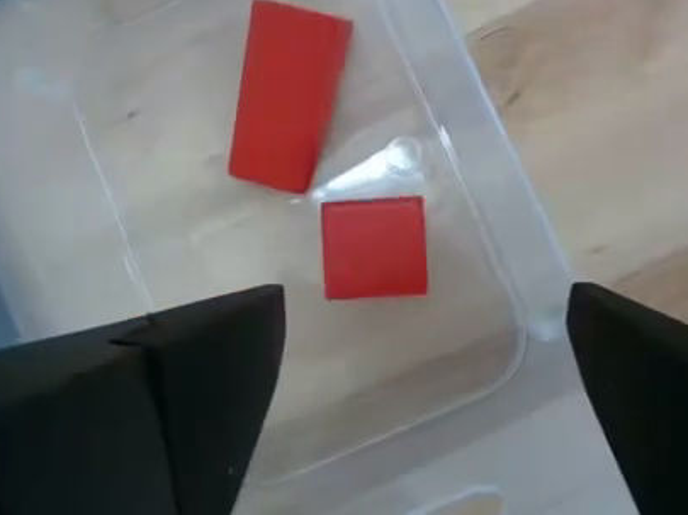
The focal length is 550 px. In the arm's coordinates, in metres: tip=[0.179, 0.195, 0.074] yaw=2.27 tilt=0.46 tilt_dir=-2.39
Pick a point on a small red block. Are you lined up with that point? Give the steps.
Small red block: at (374, 228)
Where the gripper would land: (413, 294)
Gap right in the image ≈ -0.013 m
Gap up in the image ≈ 0.022 m
Image right, in the arm's axes = (cos(yaw), sin(yaw)) = (cos(2.27), sin(2.27)) = (-0.644, 0.765)
Image up, in the arm's axes = (-sin(yaw), cos(yaw)) = (-0.765, -0.644)
Move = gap right · image right + gap up · image up = -0.013 · (-0.644, 0.765) + 0.022 · (-0.765, -0.644) = (-0.008, -0.024) m
Target = tip + move = (0.179, 0.195) + (-0.008, -0.024) = (0.171, 0.171) m
Length of the move = √((-0.008)² + (-0.024)²) = 0.025 m
Lined up (within 0.02 m)? 0.025 ≥ 0.02, so no
